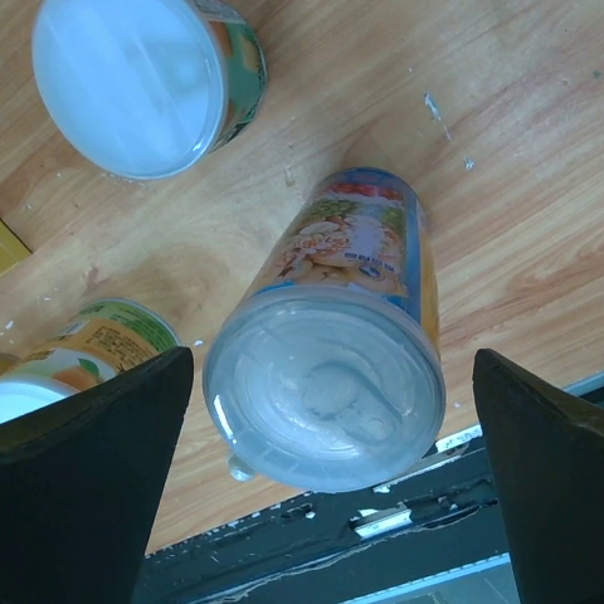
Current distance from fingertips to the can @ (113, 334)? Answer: approx. 171 millimetres
